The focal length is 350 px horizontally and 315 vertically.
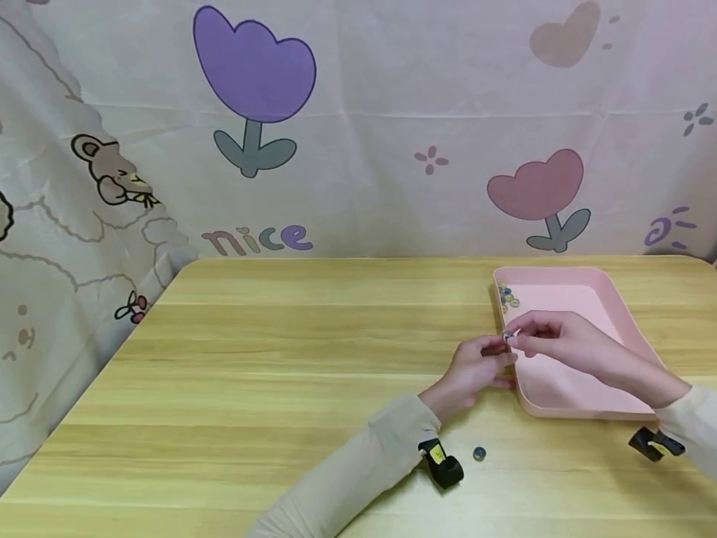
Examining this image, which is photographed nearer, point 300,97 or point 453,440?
point 453,440

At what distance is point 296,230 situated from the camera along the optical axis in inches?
25.45

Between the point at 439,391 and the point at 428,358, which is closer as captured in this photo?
the point at 439,391

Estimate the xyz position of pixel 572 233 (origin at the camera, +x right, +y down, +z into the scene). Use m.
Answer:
(0.391, -0.072, 0.595)

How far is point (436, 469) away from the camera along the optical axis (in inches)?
13.67

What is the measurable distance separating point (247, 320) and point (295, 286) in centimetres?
10.7

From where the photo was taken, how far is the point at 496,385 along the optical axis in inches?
17.22

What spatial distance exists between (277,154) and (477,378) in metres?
0.438

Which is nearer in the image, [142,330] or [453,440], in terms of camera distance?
[453,440]

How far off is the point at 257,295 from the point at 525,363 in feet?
1.479

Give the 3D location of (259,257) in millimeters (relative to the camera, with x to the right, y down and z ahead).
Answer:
(-193, -25, 710)

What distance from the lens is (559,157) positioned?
0.491 metres

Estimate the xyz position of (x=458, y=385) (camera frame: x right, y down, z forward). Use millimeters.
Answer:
(111, 144, 375)

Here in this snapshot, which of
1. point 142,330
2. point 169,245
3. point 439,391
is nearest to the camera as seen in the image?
point 439,391

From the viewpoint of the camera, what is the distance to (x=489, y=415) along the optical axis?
416 millimetres

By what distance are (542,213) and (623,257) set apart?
0.204 metres

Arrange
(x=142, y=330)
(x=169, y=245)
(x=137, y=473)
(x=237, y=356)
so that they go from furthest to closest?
(x=169, y=245)
(x=142, y=330)
(x=237, y=356)
(x=137, y=473)

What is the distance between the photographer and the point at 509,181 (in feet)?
1.717

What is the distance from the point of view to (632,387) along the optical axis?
0.961ft

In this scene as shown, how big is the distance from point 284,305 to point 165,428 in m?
0.237

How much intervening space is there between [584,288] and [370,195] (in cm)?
39.2

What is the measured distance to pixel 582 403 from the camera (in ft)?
1.332

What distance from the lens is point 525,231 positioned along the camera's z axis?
0.596 metres
